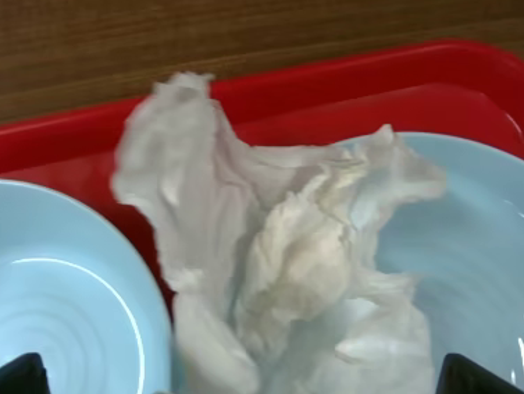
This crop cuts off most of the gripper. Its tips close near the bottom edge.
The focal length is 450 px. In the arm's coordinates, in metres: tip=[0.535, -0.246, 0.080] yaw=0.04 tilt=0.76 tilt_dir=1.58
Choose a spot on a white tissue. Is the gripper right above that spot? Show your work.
White tissue: at (256, 269)
Spot straight below the gripper: (235, 368)
Gap right in the picture ≈ 0.005 m
Gap up in the picture ≈ 0.031 m
Picture right, in the arm's axes = (cos(yaw), sin(yaw)) = (cos(0.04), sin(0.04)) = (0.999, 0.040)
Picture up, in the arm's axes = (-sin(yaw), cos(yaw)) = (-0.040, 0.999)
Move = gap right · picture right + gap up · picture up = 0.005 · (0.999, 0.040) + 0.031 · (-0.040, 0.999) = (0.004, 0.031) m
New position = tip + move = (0.535, -0.246) + (0.004, 0.031) = (0.539, -0.215) m
Distance to move = √(0.004² + 0.031²) = 0.031 m
Lined up (within 0.02 m)? 0.031 ≥ 0.02, so no
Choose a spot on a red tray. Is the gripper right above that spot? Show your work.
Red tray: at (448, 88)
Spot straight below the gripper: (235, 368)
Gap right in the picture ≈ 0.098 m
Gap up in the picture ≈ 0.126 m
Picture right, in the arm's axes = (cos(yaw), sin(yaw)) = (cos(0.04), sin(0.04)) = (0.999, 0.040)
Picture up, in the arm's axes = (-sin(yaw), cos(yaw)) = (-0.040, 0.999)
Move = gap right · picture right + gap up · picture up = 0.098 · (0.999, 0.040) + 0.126 · (-0.040, 0.999) = (0.093, 0.130) m
New position = tip + move = (0.535, -0.246) + (0.093, 0.130) = (0.628, -0.116) m
Distance to move = √(0.093² + 0.130²) = 0.160 m
Lined up (within 0.02 m)? 0.160 ≥ 0.02, so no
